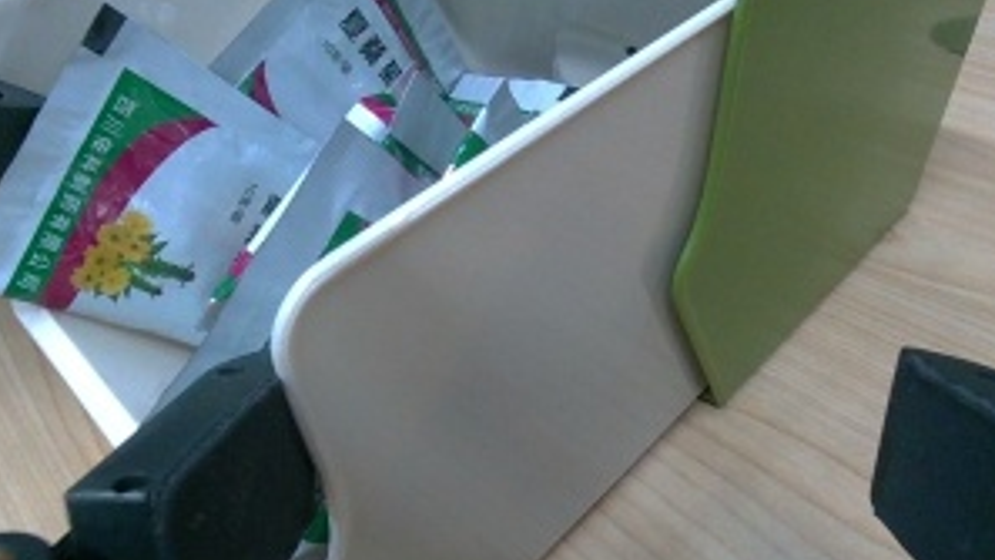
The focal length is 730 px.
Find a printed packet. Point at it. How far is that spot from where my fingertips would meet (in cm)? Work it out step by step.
Where the fingertips would meet: at (579, 397), depth ≈ 11.2 cm
Printed packet: at (155, 172), depth ≈ 16.9 cm
Forward = object depth - fingertip depth = 16.9 - 11.2 = 5.7 cm
Right of the fingertips ≈ -9.4 cm
Down from the fingertips ≈ -4.9 cm
Straight-line distance = √(forward² + right² + down²) = √(5.7² + (-9.4)² + (-4.9)²) = 12.0 cm
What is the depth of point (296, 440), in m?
0.083
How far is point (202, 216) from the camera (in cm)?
17.7
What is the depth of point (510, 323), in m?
0.099
